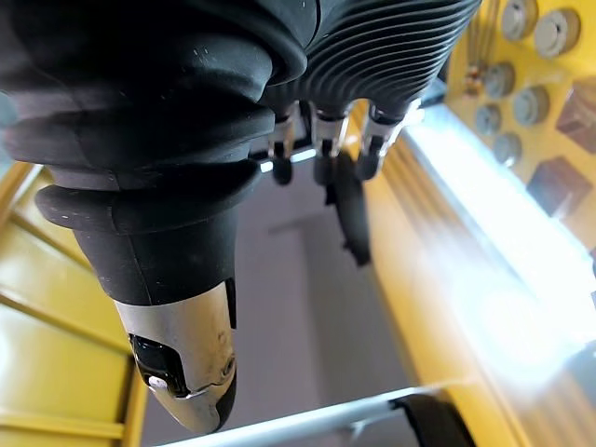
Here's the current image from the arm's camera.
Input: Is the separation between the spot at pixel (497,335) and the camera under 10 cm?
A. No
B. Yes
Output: A
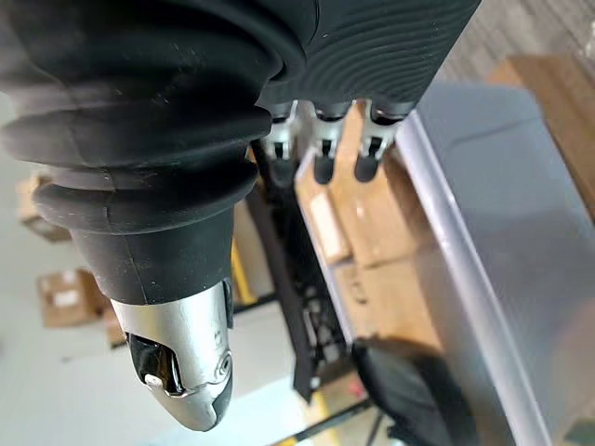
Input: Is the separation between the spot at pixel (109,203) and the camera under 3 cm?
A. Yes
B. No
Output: B
